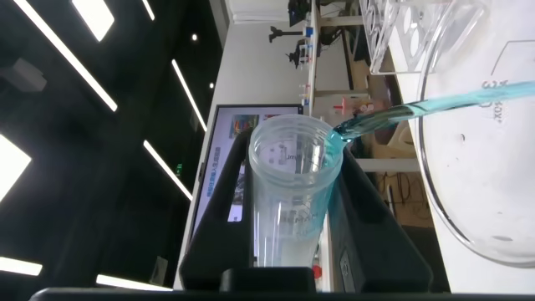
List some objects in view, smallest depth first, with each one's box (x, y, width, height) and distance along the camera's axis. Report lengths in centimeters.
clear glass beaker: [415, 2, 120, 266], 22.4 cm
large television screen: [192, 105, 111, 130], 341.4 cm

